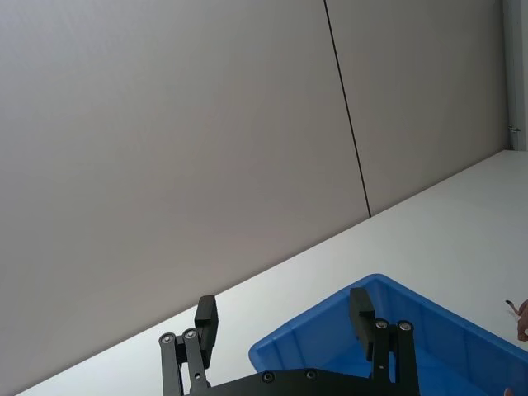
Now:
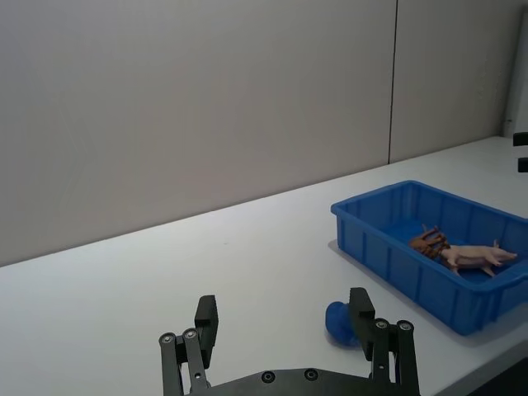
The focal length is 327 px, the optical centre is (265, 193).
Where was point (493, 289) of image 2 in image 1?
out of view
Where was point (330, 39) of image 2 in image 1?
[249, 89]
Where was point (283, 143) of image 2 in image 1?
[217, 228]
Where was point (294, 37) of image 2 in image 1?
[199, 98]
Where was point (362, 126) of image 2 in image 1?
[322, 181]
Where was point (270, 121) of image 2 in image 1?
[191, 207]
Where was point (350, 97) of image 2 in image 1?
[295, 152]
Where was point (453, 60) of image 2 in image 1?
[423, 76]
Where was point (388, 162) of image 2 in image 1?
[370, 214]
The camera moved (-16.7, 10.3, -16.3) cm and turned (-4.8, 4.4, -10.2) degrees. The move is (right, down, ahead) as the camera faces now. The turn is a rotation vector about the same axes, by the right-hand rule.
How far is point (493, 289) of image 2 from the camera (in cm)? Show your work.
In image 1: out of view, so can't triangulate
Depth ≈ 30.5 cm
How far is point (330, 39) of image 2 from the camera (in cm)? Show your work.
In image 1: (249, 89)
Lens distortion: small
Without the rotation = (249, 89) rotated by (4.8, -4.4, 10.2) degrees = (245, 54)
Shift in x = 245 − 330 = -85 px
Pixels from centre = 245 − 265 = -20 px
Depth = (focal length × move right − pixels from centre × move ahead) ÷ shift = (327 × (-16.7) − (-20) × (-16.3)) ÷ (-85) = (-5460.9 − 326) ÷ (-85) = -5786.9 ÷ (-85) = 68.1 cm
